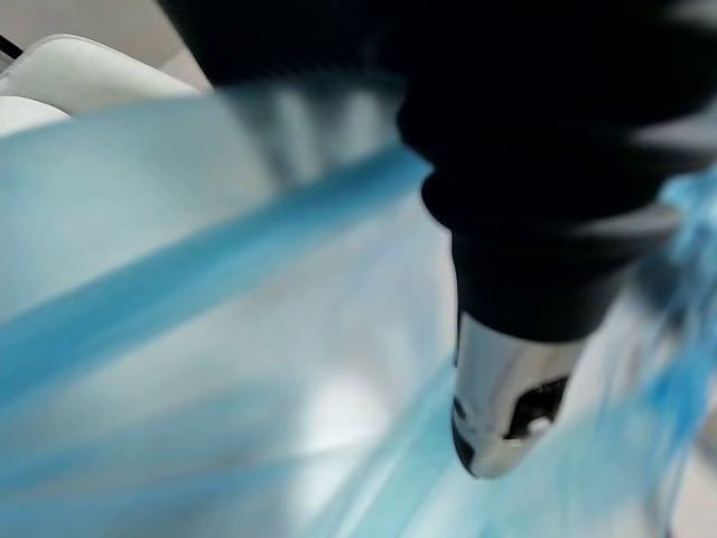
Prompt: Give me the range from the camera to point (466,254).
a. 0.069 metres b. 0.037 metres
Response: a. 0.069 metres

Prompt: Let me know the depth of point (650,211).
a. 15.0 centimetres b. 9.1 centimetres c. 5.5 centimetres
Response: c. 5.5 centimetres

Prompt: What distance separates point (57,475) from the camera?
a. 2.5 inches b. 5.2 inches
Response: b. 5.2 inches

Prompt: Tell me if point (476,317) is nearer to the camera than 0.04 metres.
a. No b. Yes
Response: a. No

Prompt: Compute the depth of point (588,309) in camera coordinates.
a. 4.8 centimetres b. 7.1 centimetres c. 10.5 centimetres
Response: b. 7.1 centimetres

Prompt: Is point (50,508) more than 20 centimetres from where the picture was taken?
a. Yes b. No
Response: b. No

